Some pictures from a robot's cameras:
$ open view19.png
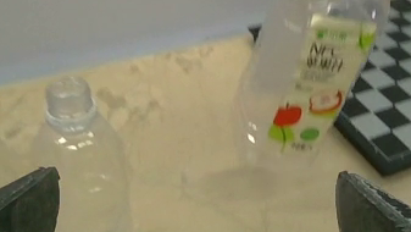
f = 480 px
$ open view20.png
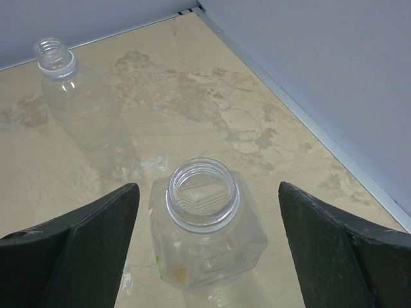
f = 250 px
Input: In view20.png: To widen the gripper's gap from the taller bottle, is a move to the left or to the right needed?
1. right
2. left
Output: 1. right
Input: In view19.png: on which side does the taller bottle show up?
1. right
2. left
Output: 1. right
